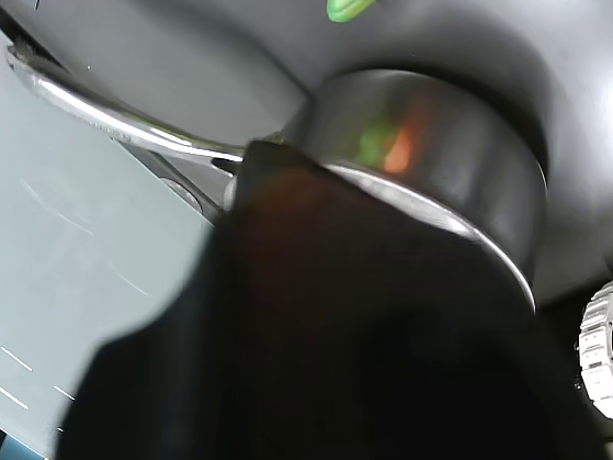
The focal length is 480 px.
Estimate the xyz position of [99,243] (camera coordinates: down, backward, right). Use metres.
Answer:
(0.015, -0.512, -0.242)

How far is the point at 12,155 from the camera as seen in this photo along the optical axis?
45.1cm

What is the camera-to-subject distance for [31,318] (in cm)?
45.3

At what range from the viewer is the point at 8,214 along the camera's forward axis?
446mm

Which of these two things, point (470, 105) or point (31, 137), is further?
point (31, 137)

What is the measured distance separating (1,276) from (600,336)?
0.574 metres

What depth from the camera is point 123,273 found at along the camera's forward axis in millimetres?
528

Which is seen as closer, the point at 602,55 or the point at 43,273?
the point at 602,55

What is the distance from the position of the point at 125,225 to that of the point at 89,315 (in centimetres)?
11.7

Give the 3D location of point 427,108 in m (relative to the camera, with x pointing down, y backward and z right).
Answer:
(-0.064, -0.235, 0.063)

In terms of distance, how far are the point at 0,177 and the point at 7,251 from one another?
0.086 metres

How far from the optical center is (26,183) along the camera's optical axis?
0.461 m

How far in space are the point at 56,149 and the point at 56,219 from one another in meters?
0.081

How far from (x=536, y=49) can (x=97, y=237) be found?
19.05 inches

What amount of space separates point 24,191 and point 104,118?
10.95 inches

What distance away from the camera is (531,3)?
194mm

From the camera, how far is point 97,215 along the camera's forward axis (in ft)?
1.677

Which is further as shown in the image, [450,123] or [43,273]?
[43,273]

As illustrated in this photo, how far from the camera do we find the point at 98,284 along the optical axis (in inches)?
20.02

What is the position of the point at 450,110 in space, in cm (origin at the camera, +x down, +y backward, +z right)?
(-6.3, -23.6, 7.6)

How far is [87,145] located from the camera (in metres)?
0.504
